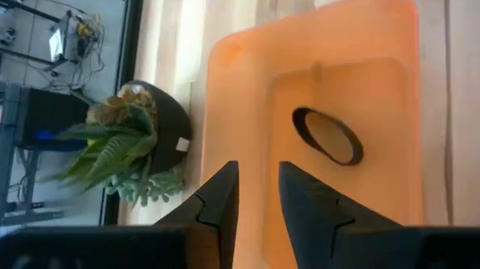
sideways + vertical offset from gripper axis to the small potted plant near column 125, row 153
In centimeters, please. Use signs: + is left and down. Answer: [+9.9, +3.6]
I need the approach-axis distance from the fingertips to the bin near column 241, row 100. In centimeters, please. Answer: 11.0
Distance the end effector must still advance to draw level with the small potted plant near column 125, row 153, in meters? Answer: 0.091
